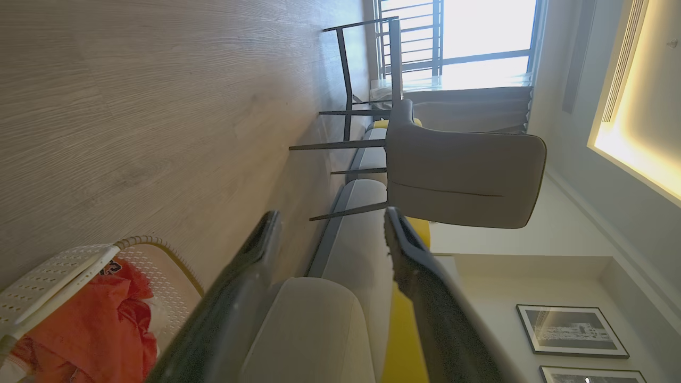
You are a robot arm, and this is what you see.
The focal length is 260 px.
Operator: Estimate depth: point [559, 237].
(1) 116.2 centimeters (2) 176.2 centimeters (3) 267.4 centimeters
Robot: 3
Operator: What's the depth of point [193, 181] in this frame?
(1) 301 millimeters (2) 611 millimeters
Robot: 2
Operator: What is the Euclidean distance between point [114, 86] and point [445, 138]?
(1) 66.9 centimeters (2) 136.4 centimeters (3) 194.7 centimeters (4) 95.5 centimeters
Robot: 4
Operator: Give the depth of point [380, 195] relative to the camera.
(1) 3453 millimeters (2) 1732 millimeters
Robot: 2
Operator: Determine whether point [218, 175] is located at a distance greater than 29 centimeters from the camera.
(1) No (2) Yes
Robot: 2
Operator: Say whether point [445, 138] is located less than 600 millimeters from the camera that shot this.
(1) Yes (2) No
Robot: 2
